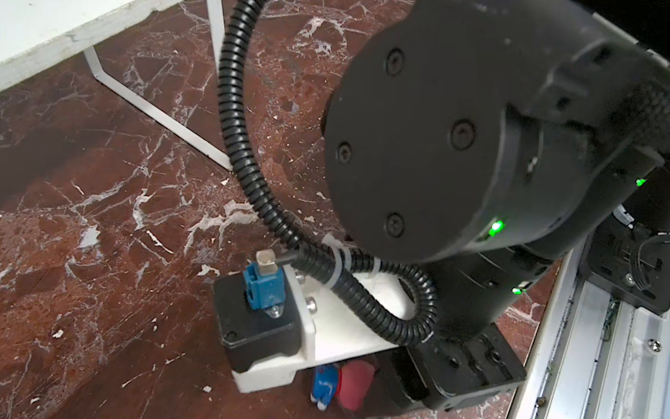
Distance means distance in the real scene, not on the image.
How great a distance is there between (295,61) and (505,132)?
1.451 feet

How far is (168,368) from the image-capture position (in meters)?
0.26

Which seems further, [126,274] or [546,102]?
[126,274]

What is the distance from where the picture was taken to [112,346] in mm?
268

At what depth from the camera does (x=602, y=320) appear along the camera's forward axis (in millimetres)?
323

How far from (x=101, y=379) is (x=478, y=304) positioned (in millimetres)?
245

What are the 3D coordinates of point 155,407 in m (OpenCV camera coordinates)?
(-0.118, 0.123, 0.248)

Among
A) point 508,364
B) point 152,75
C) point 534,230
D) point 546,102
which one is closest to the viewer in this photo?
point 546,102

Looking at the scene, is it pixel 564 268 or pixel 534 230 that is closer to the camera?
pixel 534 230

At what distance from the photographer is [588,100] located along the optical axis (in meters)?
0.09

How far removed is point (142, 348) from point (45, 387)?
6.2 cm

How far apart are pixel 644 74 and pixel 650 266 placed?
33.0 centimetres

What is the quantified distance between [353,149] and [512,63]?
0.04 m

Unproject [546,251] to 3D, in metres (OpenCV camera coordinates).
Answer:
(0.084, 0.016, 0.159)

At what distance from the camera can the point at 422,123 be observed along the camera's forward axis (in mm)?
98

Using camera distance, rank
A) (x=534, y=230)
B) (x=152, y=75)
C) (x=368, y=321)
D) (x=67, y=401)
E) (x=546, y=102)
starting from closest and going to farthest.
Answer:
(x=546, y=102)
(x=534, y=230)
(x=368, y=321)
(x=67, y=401)
(x=152, y=75)

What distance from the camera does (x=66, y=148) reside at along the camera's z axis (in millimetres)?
371

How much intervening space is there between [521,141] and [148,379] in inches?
10.55

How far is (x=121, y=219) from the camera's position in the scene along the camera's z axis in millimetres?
332

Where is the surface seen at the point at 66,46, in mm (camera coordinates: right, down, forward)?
(-136, -76, 201)

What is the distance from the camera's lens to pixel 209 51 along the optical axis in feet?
1.59

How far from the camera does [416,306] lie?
178 millimetres

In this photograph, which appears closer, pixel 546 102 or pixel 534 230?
pixel 546 102
